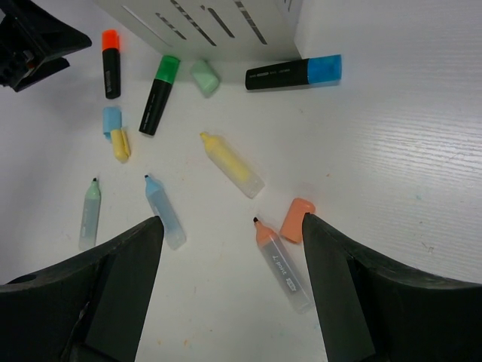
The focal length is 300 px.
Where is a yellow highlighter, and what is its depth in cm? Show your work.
Position in the image: (224, 157)
Edge pixels: (222, 169), (238, 155)
Size in pixels = sqrt((238 - 222)**2 + (169 - 155)**2) = 21 px
Real size ~ 2.4 cm
Depth = focal length * real size / size in pixels = 300 * 2.4 / 21 = 34.3 cm
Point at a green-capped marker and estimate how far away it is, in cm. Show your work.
Position in the image: (166, 73)
Edge pixels: (146, 133), (171, 56)
Size in pixels = sqrt((171 - 146)**2 + (133 - 56)**2) = 81 px
Real size ~ 10.6 cm
Depth = focal length * real size / size in pixels = 300 * 10.6 / 81 = 39.3 cm
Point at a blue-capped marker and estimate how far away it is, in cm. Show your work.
Position in the image: (324, 69)
Edge pixels: (245, 79), (341, 67)
Size in pixels = sqrt((341 - 245)**2 + (79 - 67)**2) = 97 px
Real size ~ 10.4 cm
Depth = focal length * real size / size in pixels = 300 * 10.4 / 97 = 32.2 cm
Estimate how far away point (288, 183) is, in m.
0.32
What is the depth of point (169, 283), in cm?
35.9
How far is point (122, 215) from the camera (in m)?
0.40
